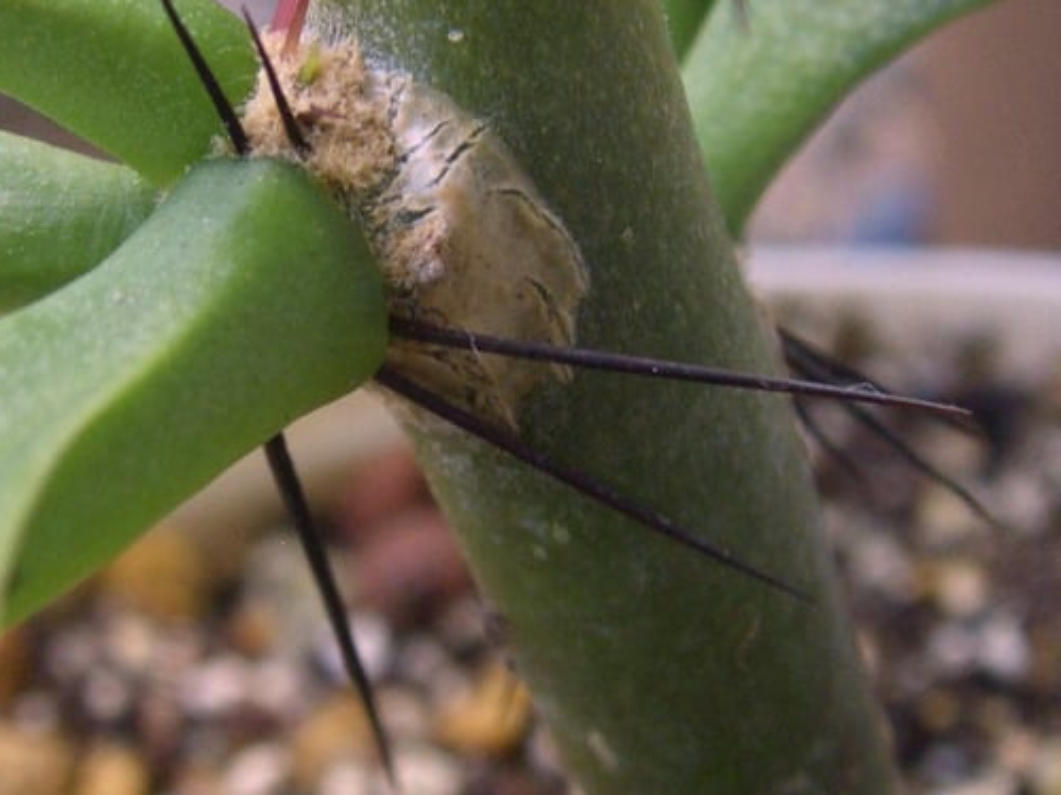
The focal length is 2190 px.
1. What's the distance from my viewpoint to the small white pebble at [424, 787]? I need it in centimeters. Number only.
13.8
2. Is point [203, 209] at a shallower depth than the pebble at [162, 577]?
yep
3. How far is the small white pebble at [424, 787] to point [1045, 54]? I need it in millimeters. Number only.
75
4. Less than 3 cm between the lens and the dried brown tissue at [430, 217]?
nope
